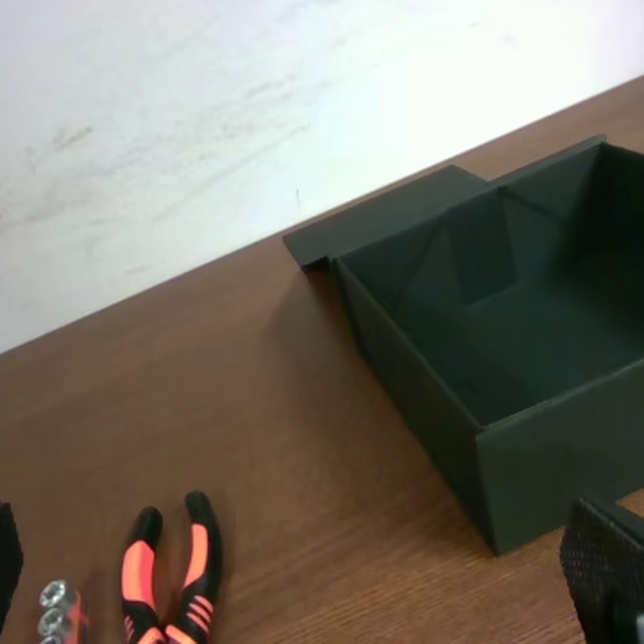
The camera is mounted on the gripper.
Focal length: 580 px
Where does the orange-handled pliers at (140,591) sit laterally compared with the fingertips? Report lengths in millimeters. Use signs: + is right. -75
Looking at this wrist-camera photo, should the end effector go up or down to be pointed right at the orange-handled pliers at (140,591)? down
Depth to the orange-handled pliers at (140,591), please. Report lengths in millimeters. 286
